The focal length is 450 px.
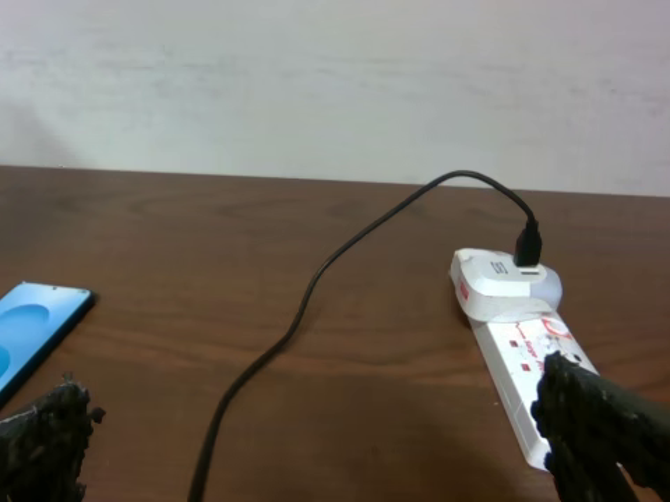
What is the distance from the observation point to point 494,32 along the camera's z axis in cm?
51.4

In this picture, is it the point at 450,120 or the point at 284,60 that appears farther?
the point at 450,120

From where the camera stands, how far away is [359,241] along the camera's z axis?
1.569 ft

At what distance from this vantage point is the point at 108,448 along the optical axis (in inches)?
10.02

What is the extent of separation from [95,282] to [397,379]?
0.27 metres

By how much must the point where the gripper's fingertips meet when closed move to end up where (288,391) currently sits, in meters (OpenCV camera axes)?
(-0.023, 0.060, 0.209)

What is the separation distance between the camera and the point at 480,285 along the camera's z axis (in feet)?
1.09

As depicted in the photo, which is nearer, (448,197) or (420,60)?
(420,60)

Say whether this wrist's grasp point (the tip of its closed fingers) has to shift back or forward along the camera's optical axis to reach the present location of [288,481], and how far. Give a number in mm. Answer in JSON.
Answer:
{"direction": "forward", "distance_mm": 155}

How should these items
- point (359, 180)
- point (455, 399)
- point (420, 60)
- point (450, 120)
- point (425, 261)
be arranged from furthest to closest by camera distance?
point (359, 180)
point (450, 120)
point (420, 60)
point (425, 261)
point (455, 399)

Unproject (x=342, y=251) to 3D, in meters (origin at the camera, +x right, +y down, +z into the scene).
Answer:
(0.007, 0.001, 0.453)

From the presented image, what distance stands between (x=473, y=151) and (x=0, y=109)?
0.62m

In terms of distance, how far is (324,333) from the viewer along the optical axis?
354 millimetres

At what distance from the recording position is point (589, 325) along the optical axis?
388mm

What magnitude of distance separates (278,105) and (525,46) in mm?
288

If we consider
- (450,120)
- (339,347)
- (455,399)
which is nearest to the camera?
(455,399)

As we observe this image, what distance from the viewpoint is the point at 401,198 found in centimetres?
57.5

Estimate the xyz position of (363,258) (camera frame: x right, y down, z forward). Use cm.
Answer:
(2.7, 0.8, 45.2)

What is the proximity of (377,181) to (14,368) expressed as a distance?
0.46 metres

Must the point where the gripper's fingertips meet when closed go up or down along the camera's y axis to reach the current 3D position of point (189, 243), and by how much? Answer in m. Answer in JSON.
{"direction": "up", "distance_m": 0.042}

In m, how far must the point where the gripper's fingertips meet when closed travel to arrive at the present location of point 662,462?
0.06

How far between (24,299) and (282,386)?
22.8 cm

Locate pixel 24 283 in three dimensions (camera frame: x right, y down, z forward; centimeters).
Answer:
(-26.7, 2.8, 36.5)

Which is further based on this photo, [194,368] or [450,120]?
[450,120]

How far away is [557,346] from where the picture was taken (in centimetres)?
32.0

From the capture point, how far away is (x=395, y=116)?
563mm
